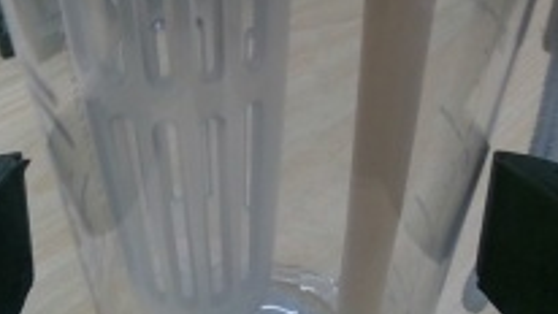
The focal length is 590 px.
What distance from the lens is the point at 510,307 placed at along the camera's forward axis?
9.5cm

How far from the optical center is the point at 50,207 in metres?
0.203

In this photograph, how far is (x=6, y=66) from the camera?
278 mm

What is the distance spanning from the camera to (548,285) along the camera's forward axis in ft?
0.284

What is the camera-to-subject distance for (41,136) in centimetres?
23.4

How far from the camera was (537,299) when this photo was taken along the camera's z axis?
8.9 centimetres

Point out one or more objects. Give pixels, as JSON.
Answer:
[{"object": "tumbler", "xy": [272, 142]}]
